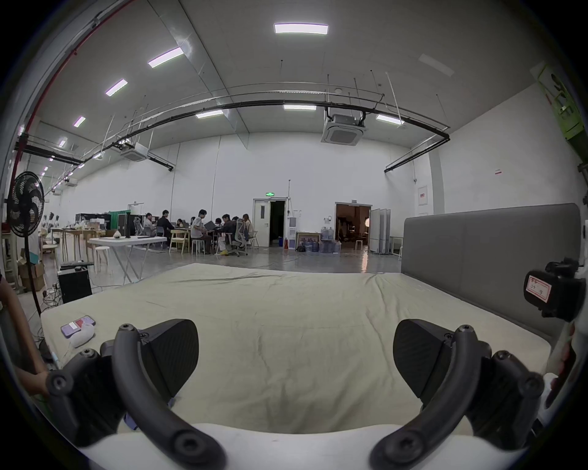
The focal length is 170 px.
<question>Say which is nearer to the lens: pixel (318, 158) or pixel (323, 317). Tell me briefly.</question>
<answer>Pixel (323, 317) is closer to the camera.</answer>
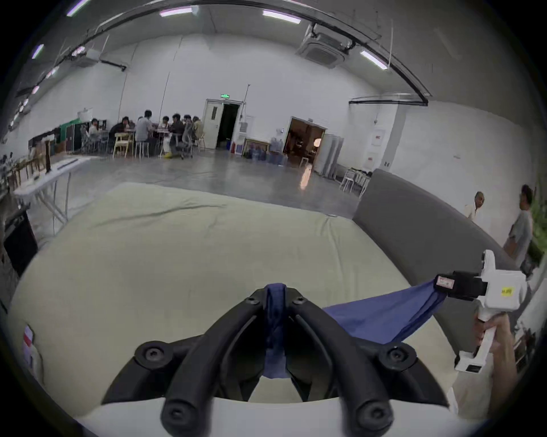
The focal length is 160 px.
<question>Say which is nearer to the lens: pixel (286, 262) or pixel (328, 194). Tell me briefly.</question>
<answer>Pixel (286, 262) is closer to the camera.</answer>
